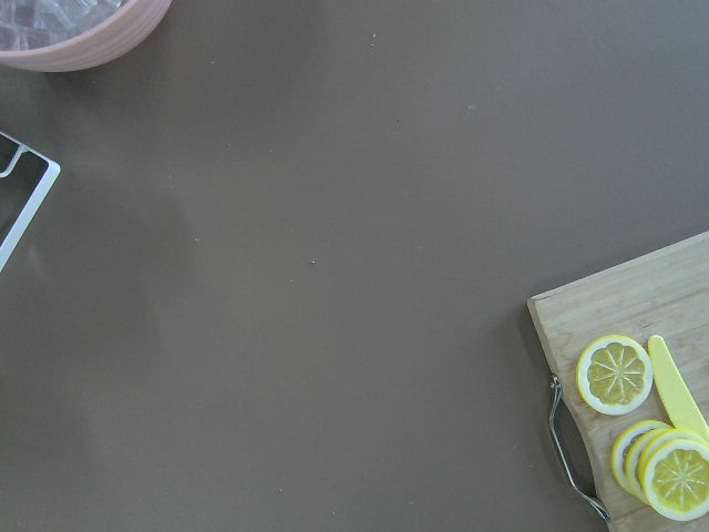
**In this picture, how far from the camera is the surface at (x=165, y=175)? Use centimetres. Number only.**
39.3

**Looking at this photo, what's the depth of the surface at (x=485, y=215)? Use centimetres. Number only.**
40.2

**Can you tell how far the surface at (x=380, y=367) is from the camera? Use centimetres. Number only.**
39.4

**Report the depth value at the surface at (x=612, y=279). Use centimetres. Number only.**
38.7

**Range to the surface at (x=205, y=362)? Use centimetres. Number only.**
38.9

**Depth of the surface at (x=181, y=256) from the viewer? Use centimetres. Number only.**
39.1

